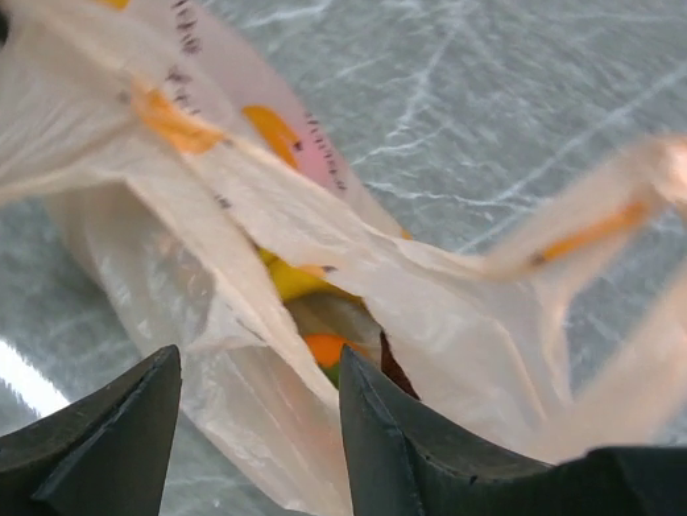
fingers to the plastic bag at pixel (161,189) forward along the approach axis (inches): 4.5
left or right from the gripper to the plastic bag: left
